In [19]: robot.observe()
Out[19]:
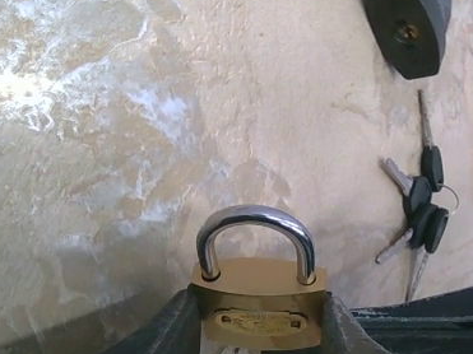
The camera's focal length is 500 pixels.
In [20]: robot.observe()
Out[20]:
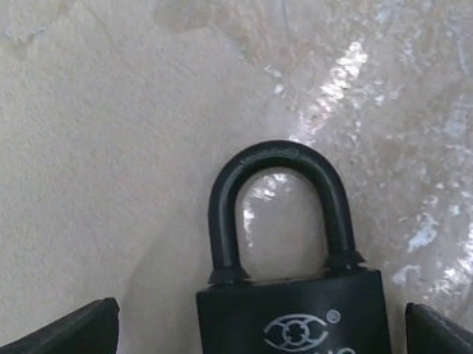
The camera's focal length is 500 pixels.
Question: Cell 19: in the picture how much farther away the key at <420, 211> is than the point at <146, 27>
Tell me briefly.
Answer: by 13 cm

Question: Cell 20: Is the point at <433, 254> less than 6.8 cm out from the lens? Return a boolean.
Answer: False

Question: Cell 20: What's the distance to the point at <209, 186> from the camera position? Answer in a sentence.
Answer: That's 16 cm.

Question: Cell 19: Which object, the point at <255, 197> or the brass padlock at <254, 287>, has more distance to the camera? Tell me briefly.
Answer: Farther: the point at <255, 197>

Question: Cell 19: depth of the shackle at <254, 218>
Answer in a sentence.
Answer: It's roughly 12 cm from the lens.

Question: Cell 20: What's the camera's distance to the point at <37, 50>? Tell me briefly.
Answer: Roughly 17 cm from the viewpoint.

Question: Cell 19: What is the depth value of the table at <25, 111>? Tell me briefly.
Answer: About 13 cm from the camera.

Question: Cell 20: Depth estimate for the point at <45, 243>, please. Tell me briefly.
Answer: Estimated at 17 cm.

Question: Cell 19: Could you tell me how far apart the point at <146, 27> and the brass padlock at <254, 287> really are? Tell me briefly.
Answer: 8 cm

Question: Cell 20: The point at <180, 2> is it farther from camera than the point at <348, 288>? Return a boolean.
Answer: True

